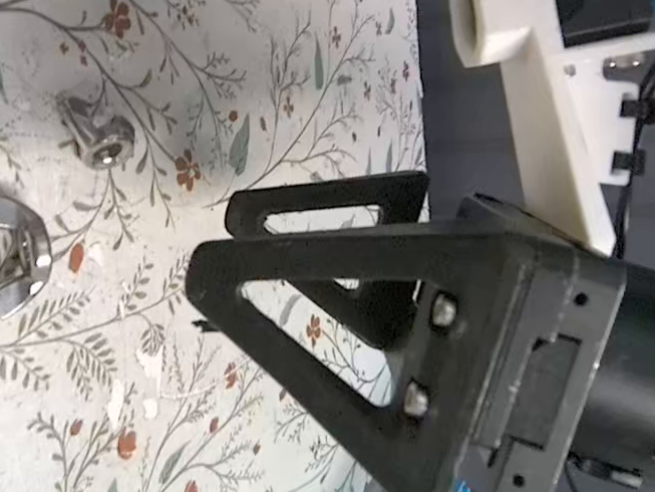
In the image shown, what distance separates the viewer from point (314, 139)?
0.437 meters

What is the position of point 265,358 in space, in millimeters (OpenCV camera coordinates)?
(-17, 26, 176)

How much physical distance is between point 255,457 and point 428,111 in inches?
15.77

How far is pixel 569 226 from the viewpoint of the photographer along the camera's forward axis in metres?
0.200

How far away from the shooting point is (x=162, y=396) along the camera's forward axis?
0.301m

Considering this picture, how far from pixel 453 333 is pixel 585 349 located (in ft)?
0.108

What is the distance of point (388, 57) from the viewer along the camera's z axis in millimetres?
554

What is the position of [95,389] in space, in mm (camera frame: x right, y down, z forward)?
(-93, 53, 261)

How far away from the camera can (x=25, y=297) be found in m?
0.218

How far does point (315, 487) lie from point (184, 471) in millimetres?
150

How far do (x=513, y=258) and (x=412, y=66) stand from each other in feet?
1.566

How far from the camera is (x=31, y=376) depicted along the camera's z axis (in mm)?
230

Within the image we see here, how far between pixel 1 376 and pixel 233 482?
0.550 feet

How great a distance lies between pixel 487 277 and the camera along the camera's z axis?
164mm

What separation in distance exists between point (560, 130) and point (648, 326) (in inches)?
2.27

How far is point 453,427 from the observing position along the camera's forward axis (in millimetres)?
168

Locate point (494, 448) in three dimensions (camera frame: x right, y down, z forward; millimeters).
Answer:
(36, 42, 170)

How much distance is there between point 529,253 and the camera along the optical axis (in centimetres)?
16.2
